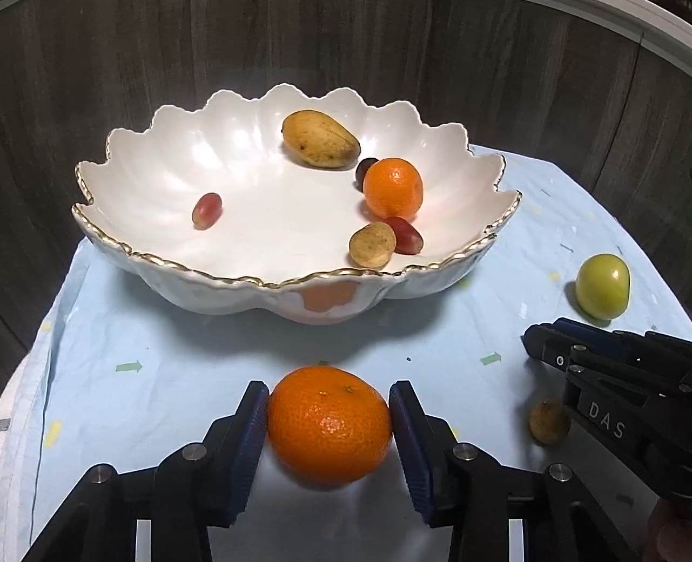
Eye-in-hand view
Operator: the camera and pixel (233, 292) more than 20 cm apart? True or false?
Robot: false
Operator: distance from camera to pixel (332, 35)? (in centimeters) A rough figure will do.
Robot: 41 cm
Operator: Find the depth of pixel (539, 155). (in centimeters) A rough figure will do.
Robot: 45 cm
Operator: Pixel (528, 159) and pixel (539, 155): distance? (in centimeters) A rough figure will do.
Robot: 8 cm
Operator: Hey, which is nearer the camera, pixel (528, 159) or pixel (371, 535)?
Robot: pixel (371, 535)
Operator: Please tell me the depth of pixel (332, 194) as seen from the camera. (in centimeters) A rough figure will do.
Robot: 26 cm
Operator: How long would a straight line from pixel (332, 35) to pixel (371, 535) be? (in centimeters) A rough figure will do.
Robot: 57 cm
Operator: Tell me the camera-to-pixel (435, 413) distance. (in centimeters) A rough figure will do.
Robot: 14 cm
